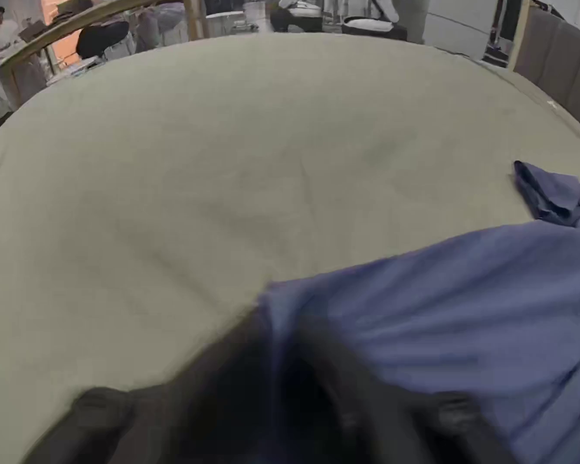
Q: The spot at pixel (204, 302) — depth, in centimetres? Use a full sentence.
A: The camera is separated from the spot at pixel (204, 302) by 12.3 centimetres.
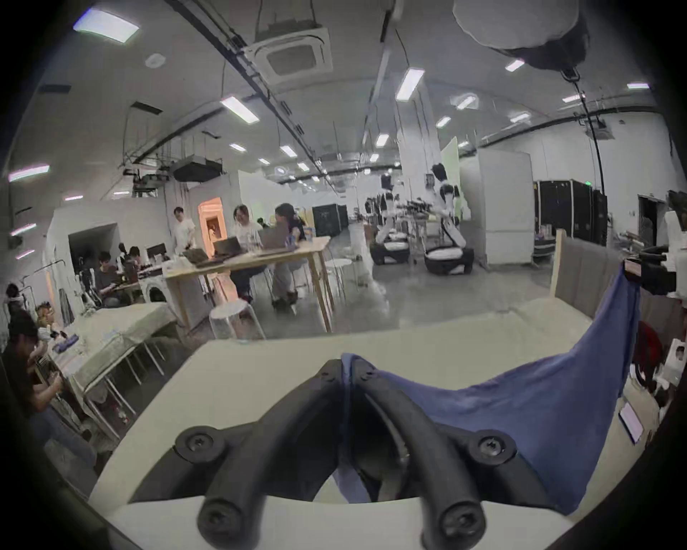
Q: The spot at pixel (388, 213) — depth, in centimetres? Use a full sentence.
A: The camera is separated from the spot at pixel (388, 213) by 327.2 centimetres.
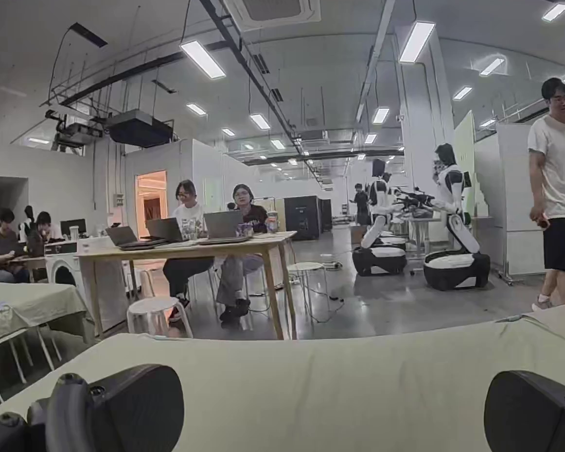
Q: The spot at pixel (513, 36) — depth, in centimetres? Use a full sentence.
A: The camera is separated from the spot at pixel (513, 36) by 388.3 centimetres.
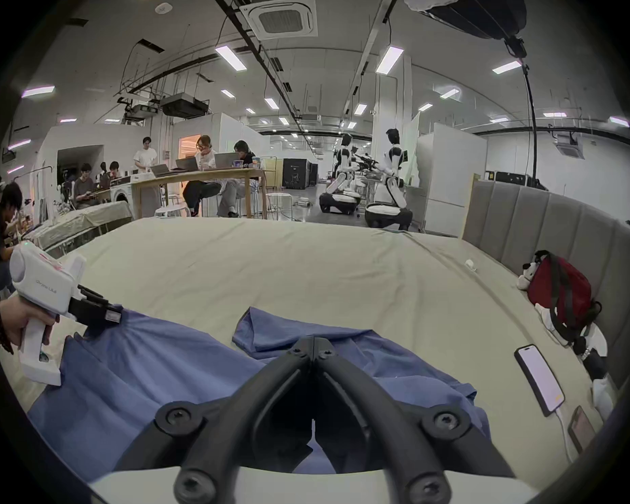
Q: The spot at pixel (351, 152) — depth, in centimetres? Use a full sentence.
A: The camera is separated from the spot at pixel (351, 152) by 320.9 centimetres.
